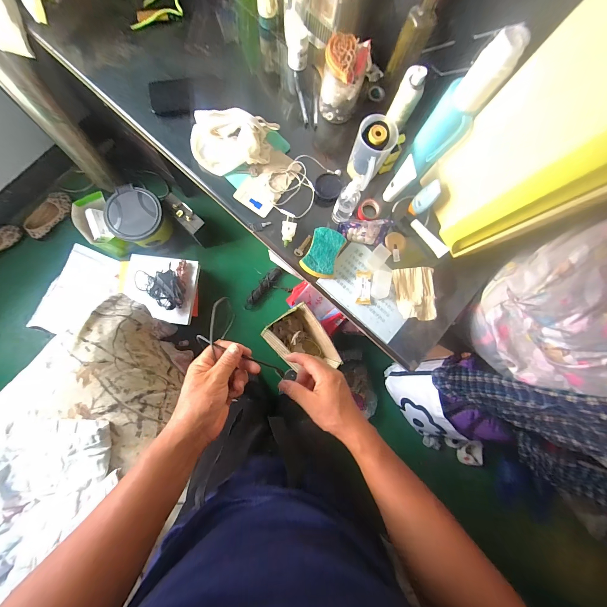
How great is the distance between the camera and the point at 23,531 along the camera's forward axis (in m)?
0.559

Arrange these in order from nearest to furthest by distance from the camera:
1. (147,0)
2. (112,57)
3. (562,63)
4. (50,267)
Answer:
(562,63) → (147,0) → (112,57) → (50,267)

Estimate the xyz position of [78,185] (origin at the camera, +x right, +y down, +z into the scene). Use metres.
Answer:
(-1.116, -0.587, 1.341)

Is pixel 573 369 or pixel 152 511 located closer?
pixel 152 511

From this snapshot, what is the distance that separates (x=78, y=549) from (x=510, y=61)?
75.2 cm

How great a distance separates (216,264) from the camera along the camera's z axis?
55.24 inches

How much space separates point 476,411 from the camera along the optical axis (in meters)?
1.098

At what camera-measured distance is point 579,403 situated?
41.7cm

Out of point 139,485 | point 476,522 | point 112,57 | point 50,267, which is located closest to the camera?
point 139,485

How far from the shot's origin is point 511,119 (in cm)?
42.7

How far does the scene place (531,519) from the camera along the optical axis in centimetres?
135.4

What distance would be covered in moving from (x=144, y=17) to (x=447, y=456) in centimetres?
218.9

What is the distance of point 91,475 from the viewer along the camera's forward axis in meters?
0.579

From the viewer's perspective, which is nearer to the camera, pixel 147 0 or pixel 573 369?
pixel 573 369

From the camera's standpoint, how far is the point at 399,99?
0.547 metres

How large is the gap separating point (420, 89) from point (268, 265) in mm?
1015

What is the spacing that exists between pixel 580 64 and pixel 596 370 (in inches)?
16.15

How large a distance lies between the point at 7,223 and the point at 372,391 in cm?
188.7

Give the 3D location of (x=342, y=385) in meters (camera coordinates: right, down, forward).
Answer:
(0.058, 0.124, 0.409)

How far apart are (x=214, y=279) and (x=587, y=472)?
57.72 inches

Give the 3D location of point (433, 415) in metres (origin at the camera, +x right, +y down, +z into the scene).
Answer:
(0.539, 0.466, 1.121)

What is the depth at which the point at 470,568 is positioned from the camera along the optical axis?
0.295 m
